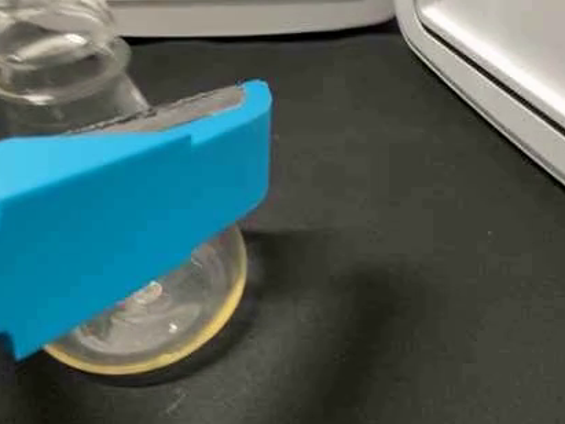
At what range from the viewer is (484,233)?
25.1cm

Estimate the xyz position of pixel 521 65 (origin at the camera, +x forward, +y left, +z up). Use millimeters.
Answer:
(270, -110, 68)

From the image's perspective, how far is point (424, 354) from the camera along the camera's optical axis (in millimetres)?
214

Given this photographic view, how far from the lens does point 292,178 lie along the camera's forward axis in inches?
11.36

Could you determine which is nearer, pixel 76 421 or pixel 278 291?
pixel 76 421

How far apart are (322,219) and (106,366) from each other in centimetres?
10.7

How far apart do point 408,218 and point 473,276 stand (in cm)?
4.0

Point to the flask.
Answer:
(39, 13)

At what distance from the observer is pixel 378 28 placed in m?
0.384

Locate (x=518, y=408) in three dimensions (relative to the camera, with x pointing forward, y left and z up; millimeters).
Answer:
(196, -78, -64)

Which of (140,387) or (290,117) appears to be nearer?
(140,387)

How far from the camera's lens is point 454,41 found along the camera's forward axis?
30.4 centimetres

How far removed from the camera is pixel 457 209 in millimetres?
263

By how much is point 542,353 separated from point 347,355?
69 millimetres

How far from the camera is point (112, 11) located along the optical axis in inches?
15.40

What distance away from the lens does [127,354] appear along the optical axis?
0.213 meters

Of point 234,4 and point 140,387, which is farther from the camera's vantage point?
point 234,4

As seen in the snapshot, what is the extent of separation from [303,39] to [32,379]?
0.837 feet
